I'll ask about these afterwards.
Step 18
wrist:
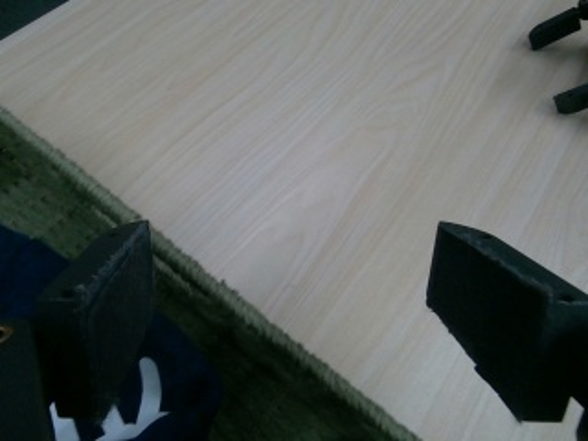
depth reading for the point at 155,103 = 35 cm
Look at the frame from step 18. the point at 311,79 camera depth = 38 cm
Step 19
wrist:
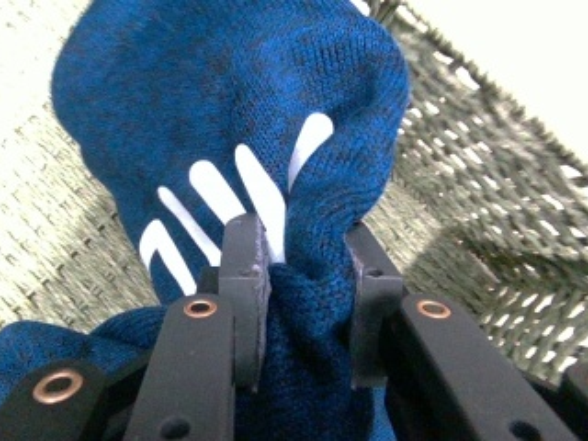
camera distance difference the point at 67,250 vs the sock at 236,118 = 10 cm
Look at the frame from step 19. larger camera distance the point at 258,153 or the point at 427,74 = The point at 427,74
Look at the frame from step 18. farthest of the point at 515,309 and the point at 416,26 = The point at 416,26
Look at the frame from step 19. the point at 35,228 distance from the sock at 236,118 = 17 cm
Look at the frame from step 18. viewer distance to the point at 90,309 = 6 cm
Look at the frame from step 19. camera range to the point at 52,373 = 6 cm
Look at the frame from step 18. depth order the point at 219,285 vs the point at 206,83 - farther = The point at 206,83
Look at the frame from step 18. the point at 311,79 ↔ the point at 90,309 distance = 35 cm
